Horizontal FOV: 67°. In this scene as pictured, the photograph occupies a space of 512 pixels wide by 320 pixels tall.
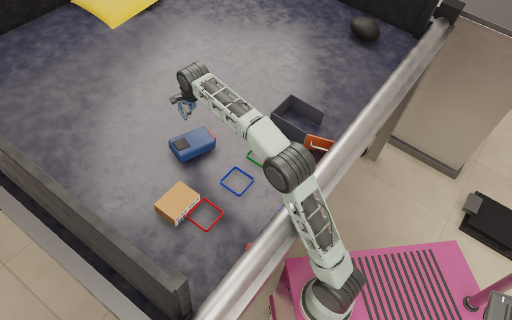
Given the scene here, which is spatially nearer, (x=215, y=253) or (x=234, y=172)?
(x=215, y=253)

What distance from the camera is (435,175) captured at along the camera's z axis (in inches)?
103.21

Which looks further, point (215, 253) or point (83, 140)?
point (83, 140)

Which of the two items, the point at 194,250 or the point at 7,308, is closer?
the point at 194,250

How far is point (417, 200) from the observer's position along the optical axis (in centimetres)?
248.4

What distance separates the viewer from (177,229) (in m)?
1.222

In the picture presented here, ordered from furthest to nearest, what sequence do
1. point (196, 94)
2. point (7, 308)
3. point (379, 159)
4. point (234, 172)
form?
point (379, 159)
point (7, 308)
point (234, 172)
point (196, 94)

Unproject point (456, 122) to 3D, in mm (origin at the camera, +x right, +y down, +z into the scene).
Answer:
(1228, -230, 2369)

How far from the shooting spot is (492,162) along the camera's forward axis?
2.740 metres

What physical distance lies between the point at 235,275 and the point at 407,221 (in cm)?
167.4

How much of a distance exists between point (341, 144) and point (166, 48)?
3.049 ft

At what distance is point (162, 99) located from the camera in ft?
5.112

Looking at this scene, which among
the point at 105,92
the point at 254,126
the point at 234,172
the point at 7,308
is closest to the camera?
the point at 254,126

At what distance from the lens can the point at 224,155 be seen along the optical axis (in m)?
1.416

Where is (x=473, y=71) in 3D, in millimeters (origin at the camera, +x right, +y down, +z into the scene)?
(1190, -484, 2117)

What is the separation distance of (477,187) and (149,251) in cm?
230.1

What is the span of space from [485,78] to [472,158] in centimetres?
82.8

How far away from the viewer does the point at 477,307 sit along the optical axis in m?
1.433

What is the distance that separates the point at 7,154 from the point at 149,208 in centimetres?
42.7

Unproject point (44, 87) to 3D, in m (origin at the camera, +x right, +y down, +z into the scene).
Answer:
(-0.842, -0.289, 1.539)

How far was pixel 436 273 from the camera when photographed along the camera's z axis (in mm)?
1525

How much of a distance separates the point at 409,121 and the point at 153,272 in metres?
2.177

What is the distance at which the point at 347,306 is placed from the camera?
118.4cm
